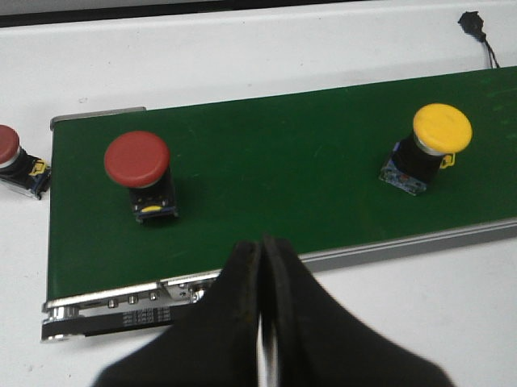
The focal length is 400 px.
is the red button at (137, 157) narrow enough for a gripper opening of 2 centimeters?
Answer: no
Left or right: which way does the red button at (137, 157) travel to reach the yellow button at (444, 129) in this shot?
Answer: right
